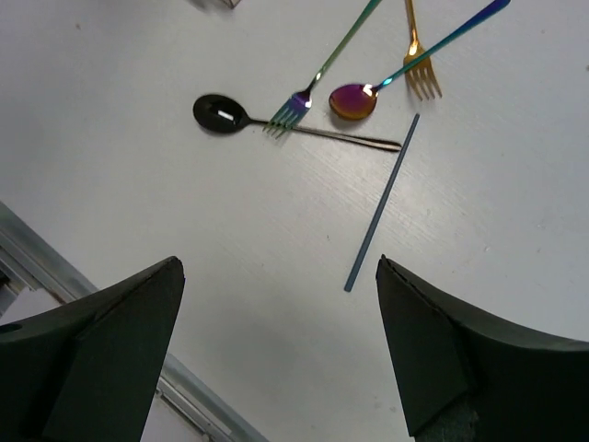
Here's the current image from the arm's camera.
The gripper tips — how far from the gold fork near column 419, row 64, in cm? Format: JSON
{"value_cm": 30.0}

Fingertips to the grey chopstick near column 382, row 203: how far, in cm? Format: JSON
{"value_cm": 22.9}

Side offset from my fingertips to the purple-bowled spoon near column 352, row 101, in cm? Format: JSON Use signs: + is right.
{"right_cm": 6.0}

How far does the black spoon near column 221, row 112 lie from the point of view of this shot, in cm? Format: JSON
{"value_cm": 35.9}

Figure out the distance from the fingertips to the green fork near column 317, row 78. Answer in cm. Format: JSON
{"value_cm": 27.4}

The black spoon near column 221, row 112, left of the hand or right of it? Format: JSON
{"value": "left"}

